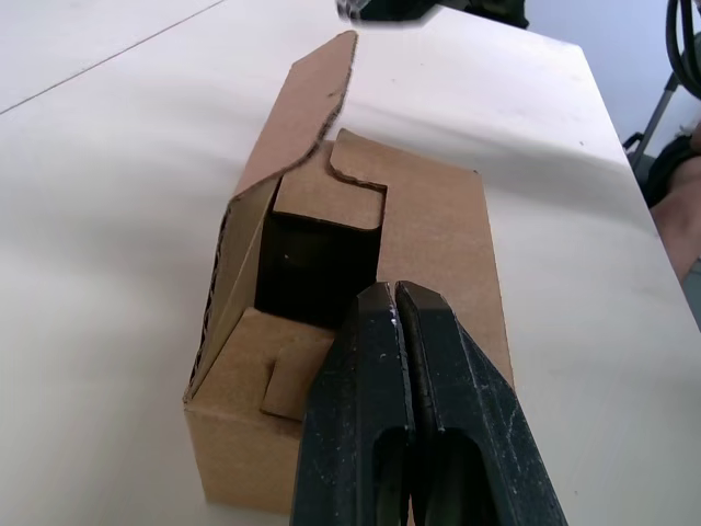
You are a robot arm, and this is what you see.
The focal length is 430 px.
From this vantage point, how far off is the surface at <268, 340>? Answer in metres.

About 0.092 metres

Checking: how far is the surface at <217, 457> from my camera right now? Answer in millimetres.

About 96 millimetres

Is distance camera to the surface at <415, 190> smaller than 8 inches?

Yep

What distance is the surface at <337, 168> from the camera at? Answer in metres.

About 0.130 metres

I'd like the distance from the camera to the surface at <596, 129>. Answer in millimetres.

About 379 millimetres

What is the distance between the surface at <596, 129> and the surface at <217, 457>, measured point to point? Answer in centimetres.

About 41.0 centimetres

